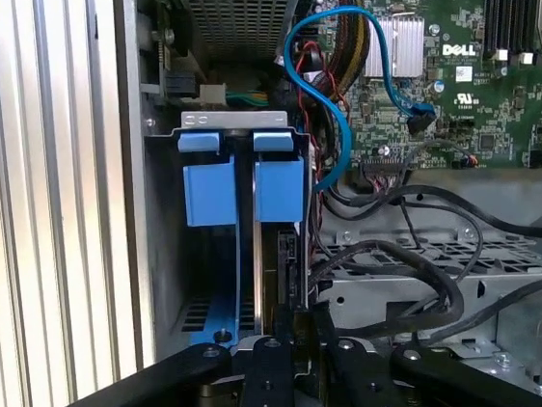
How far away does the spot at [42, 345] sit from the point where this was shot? It's about 32.0cm away.
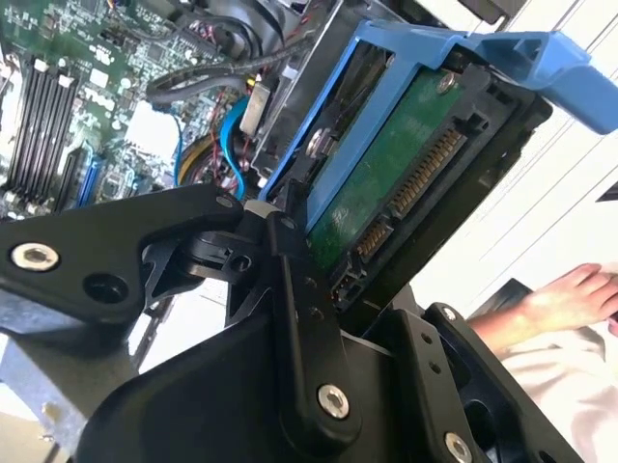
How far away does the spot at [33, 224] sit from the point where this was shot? It's about 7.0cm away.
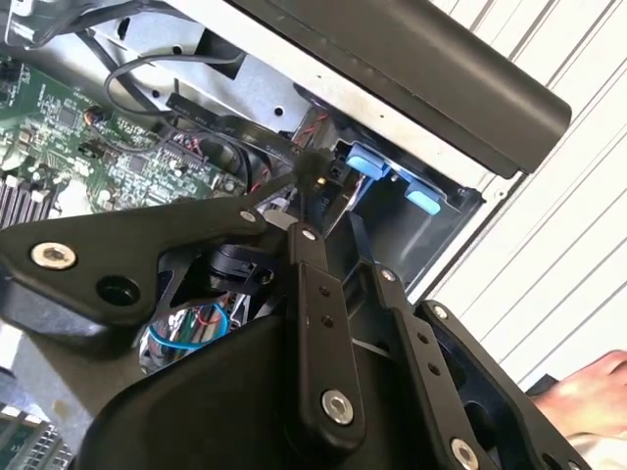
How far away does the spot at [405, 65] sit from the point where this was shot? It's about 14.2cm away.
